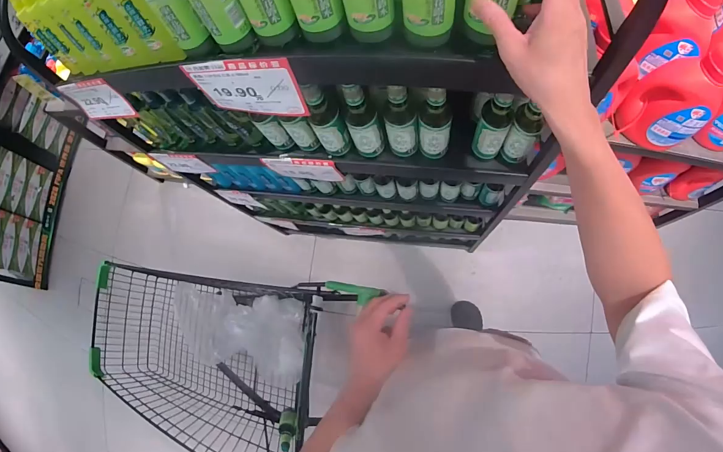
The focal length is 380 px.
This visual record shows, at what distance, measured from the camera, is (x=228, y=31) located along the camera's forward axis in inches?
13.23

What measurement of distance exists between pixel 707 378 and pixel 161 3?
575 mm

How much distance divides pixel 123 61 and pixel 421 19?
1.305 feet

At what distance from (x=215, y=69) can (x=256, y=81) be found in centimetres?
5.1

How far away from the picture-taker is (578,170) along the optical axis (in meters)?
0.273

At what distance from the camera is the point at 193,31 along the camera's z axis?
342mm

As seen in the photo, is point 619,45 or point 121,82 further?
point 121,82

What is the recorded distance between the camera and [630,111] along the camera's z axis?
1.908ft

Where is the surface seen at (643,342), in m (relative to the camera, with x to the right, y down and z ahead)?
(0.223, 0.103, 0.232)

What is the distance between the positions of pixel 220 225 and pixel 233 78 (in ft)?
4.819

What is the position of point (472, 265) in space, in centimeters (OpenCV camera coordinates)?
(44.5, 16.5, 147.8)

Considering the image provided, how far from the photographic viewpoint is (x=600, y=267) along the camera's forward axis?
311mm

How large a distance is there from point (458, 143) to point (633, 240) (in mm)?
372

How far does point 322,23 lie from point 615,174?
0.307 metres

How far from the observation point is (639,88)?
1.751 ft

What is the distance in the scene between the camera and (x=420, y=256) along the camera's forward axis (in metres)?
1.520

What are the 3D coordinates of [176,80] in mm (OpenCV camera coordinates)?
(-287, -208, 489)

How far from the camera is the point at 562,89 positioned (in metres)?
0.246

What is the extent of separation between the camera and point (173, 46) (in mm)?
371
